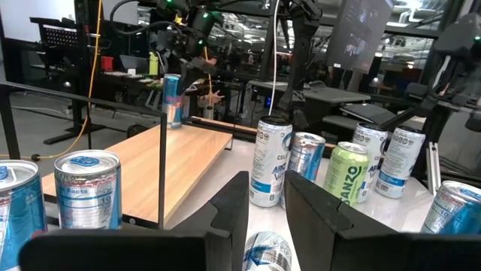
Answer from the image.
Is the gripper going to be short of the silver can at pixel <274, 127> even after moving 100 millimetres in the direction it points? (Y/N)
Y
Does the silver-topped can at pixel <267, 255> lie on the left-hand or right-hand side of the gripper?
right
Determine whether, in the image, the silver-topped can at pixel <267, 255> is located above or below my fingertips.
below
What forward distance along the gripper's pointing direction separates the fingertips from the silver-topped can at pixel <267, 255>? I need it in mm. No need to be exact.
94
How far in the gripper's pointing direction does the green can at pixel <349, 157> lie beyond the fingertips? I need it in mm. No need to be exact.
289
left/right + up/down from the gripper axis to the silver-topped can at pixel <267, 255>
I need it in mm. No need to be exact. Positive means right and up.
15, -141
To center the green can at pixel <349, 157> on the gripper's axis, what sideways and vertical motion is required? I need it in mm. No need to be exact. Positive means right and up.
175, -121
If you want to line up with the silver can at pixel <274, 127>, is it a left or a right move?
right
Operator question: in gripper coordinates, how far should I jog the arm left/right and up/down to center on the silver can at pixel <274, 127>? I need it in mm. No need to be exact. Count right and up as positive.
39, -59
